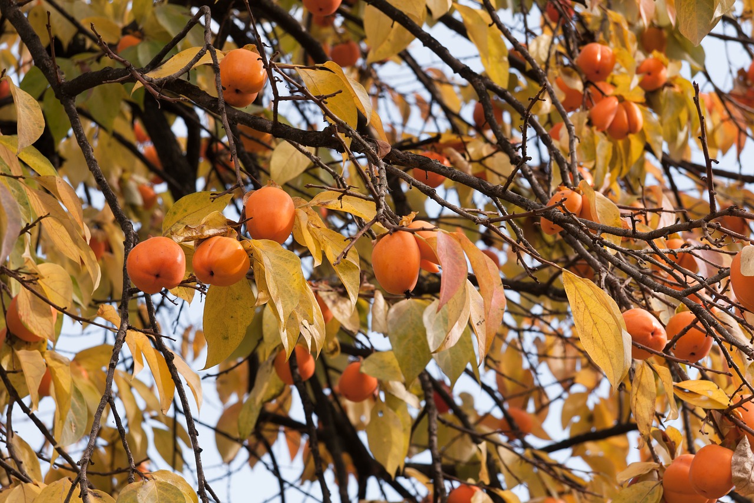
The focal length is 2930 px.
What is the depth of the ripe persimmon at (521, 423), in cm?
458.7
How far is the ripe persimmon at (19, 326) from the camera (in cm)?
318.0
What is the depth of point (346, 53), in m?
4.837
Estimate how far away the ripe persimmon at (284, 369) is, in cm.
343.5
